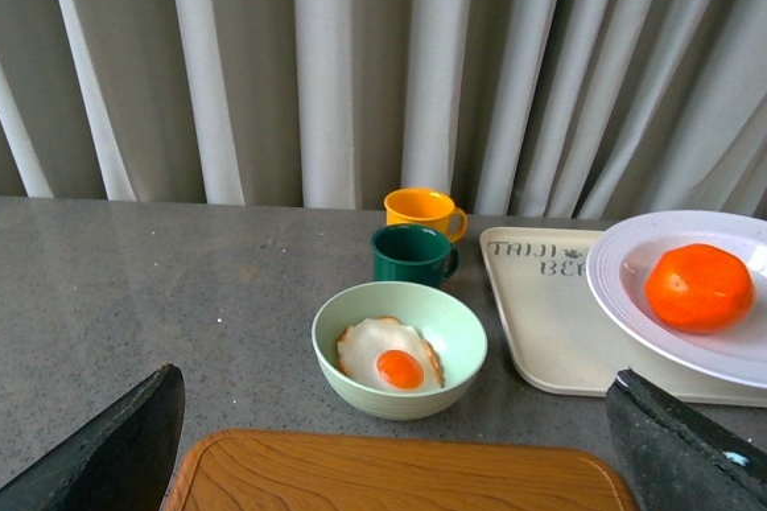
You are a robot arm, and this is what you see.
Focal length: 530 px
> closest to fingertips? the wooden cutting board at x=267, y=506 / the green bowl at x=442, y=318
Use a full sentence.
Of the wooden cutting board and the green bowl, the fingers are closer to the wooden cutting board.
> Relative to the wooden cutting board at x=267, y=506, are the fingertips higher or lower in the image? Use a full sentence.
The fingertips are higher in the image.
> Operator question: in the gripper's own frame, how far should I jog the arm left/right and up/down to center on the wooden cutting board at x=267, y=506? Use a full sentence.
It's 5.6 cm left and 21.6 cm down in the gripper's frame.
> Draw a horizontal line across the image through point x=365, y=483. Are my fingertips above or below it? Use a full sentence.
In the image, the fingertips are above point x=365, y=483.
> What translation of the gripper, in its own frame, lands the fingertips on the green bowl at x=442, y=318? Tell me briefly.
It's 7.5 cm right, 18.5 cm down and 28.6 cm forward.
